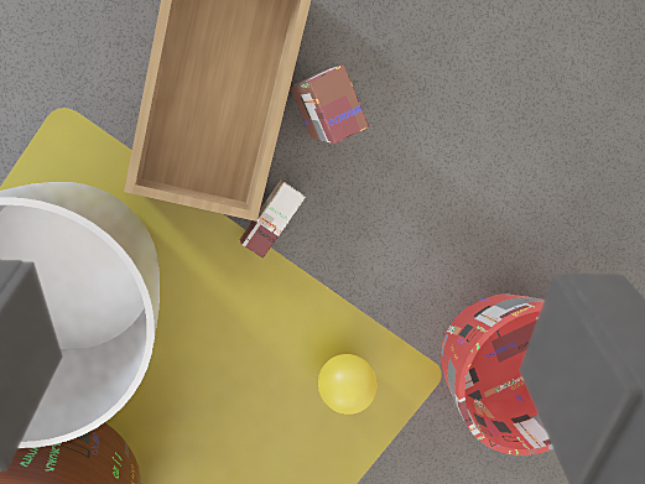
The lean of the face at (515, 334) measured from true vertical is 90 deg.
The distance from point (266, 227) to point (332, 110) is 9.8 centimeters.
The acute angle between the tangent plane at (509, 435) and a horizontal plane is 80 deg.
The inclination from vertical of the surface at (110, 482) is 5 deg.
